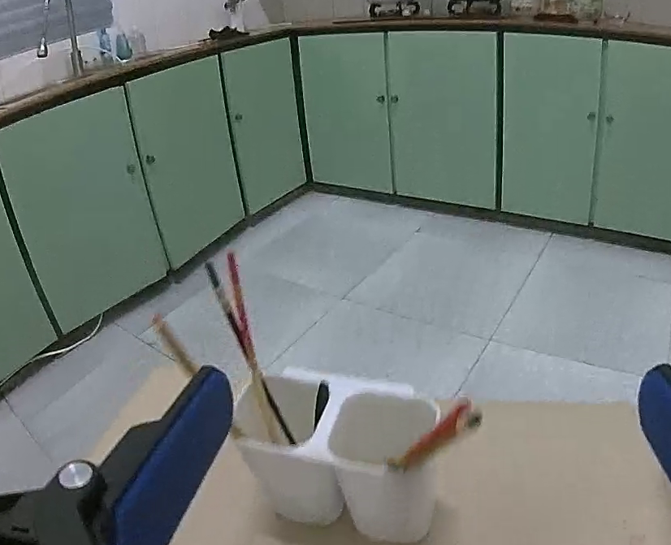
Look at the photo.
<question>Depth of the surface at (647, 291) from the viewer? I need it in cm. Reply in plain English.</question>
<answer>The range from the camera to the surface at (647, 291) is 137.4 centimeters.</answer>
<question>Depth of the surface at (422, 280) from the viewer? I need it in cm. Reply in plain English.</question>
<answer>The range from the camera to the surface at (422, 280) is 163.8 centimeters.</answer>
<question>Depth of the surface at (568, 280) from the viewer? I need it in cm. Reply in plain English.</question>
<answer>The range from the camera to the surface at (568, 280) is 151.0 centimeters.</answer>
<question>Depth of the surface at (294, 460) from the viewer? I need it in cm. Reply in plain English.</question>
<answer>The range from the camera to the surface at (294, 460) is 34.5 centimeters.</answer>
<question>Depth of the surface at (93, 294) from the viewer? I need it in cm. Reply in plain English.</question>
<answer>The range from the camera to the surface at (93, 294) is 157.1 centimeters.</answer>
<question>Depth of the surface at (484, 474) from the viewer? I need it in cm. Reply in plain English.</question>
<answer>The range from the camera to the surface at (484, 474) is 41.6 centimeters.</answer>
